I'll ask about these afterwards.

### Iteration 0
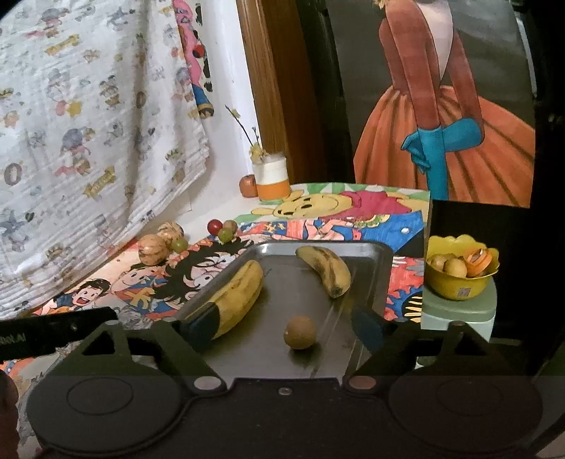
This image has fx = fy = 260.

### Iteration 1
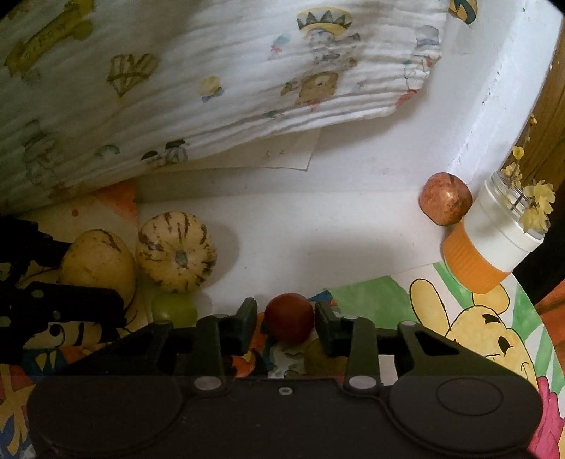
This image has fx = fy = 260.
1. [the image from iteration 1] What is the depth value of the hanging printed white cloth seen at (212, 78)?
approx. 14.2 cm
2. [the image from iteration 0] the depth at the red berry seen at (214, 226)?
approx. 48.8 cm
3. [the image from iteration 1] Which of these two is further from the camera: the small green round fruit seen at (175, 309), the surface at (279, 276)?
the surface at (279, 276)
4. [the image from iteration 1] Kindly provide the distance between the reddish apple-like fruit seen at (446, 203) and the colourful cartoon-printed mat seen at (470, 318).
approx. 13.2 cm
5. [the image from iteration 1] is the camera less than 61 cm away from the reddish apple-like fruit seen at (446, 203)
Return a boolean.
true
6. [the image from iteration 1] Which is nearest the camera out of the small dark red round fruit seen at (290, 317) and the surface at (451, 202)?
the small dark red round fruit seen at (290, 317)
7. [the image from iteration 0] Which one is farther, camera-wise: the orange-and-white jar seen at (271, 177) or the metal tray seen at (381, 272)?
the orange-and-white jar
